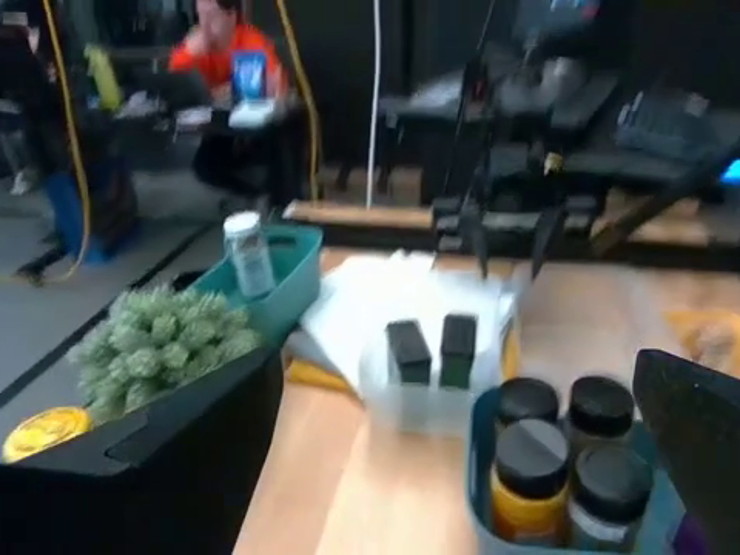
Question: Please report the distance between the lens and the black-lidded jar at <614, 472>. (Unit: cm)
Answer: About 29.3 cm from the camera.

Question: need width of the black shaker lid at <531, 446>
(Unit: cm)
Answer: About 4.3 cm, judging by the image.

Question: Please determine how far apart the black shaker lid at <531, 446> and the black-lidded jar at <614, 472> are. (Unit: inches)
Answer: approx 1.9 in

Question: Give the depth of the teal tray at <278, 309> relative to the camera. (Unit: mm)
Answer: 548 mm or so.

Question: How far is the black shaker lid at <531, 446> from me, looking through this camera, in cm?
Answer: Its depth is about 30.6 cm.

